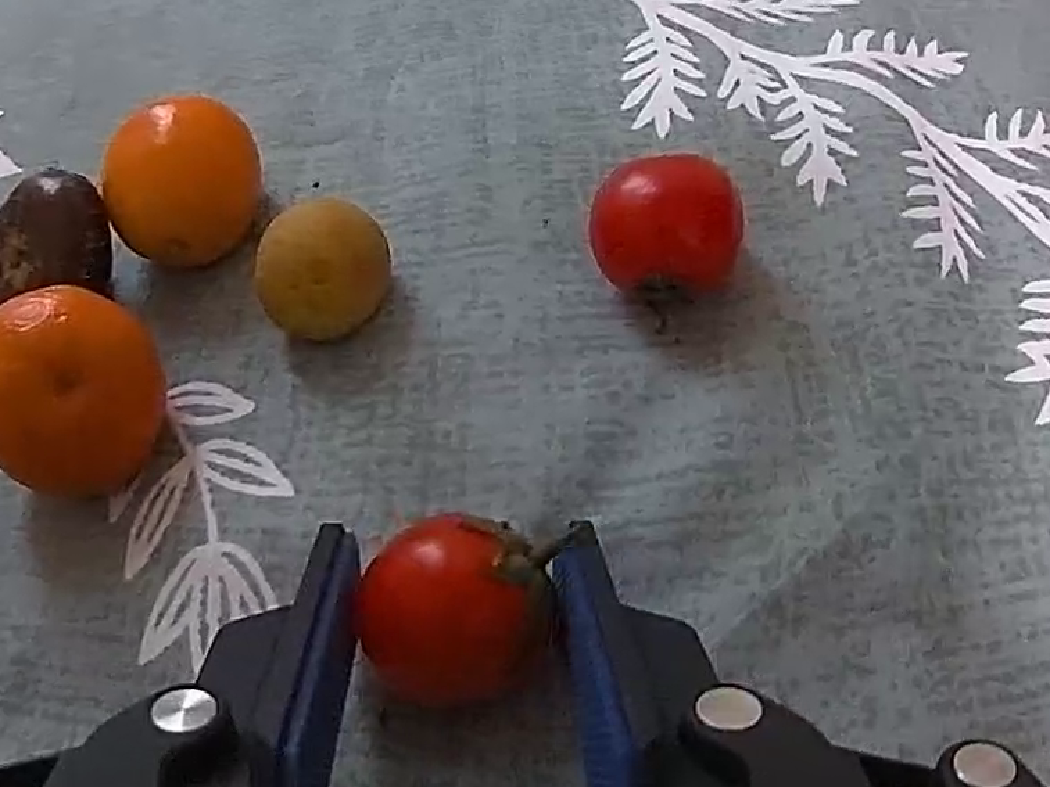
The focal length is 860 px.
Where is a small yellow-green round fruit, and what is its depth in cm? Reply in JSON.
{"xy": [321, 268], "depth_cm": 15.8}
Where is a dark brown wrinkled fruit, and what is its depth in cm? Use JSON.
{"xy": [42, 254], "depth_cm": 16.8}
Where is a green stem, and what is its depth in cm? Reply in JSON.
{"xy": [515, 559], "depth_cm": 11.3}
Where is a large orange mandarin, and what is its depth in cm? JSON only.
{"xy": [63, 388], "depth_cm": 13.8}
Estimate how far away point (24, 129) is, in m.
0.251
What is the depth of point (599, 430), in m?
0.145
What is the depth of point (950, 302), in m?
0.145
